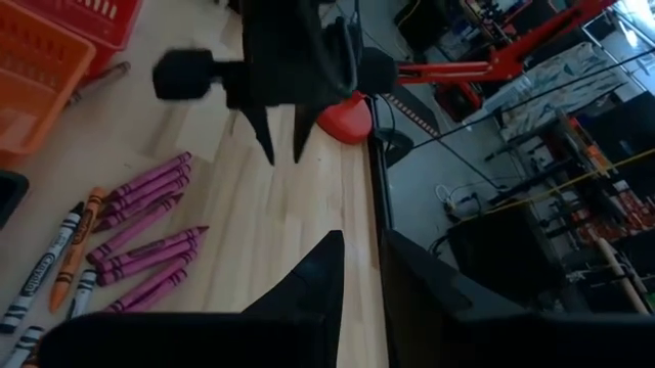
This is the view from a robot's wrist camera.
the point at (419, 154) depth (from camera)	2.8m
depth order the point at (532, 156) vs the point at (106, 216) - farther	The point at (532, 156)
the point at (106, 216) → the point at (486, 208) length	3.2m
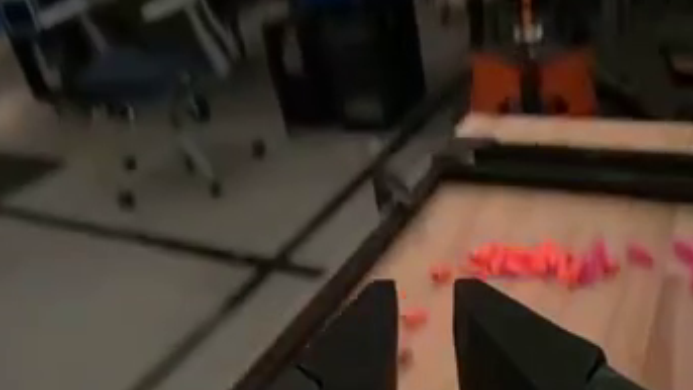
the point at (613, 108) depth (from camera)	2.5m
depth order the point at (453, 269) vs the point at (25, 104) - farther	The point at (25, 104)
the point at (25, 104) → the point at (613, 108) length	3.8m
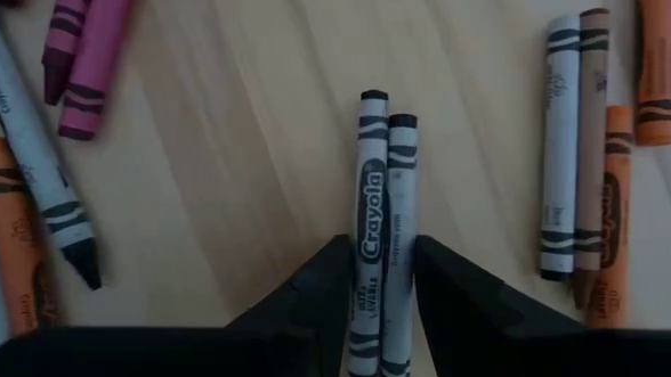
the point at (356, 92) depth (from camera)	0.1m
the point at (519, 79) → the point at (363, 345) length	0.1m
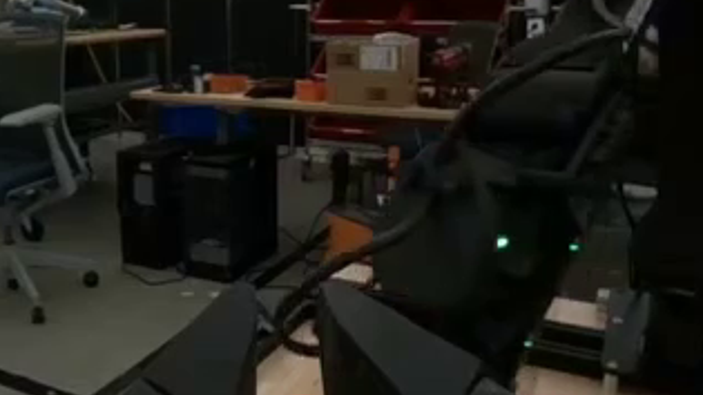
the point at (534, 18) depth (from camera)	2.5m
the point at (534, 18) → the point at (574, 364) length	2.0m
